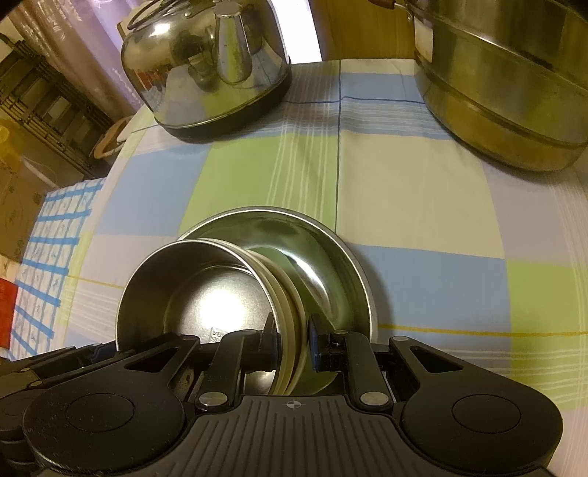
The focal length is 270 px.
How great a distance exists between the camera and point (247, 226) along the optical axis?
9.58 inches

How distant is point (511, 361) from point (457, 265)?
0.335 ft

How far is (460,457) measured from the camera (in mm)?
34

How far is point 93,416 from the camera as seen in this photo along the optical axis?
4.1 cm

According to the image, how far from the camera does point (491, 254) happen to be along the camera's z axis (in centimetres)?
20.6

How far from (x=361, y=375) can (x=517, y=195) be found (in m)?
0.29

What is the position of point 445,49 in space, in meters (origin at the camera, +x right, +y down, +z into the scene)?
(0.144, -0.193, 0.175)

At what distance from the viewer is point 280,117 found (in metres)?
0.34

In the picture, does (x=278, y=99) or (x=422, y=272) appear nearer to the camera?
(x=422, y=272)

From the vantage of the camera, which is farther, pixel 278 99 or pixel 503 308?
pixel 278 99

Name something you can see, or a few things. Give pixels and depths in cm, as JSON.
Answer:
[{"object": "larger bowl", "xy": [330, 257], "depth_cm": 21.3}, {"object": "small bowl", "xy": [206, 293], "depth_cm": 16.9}]

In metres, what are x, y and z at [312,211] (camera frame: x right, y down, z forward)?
(0.020, -0.042, 0.268)

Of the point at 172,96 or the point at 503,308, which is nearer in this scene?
the point at 503,308

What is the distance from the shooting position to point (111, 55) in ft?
3.30

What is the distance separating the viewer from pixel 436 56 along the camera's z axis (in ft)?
0.63

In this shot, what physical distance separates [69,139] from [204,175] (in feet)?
6.34

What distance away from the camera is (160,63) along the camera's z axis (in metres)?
0.24

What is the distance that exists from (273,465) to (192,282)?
5.82 inches
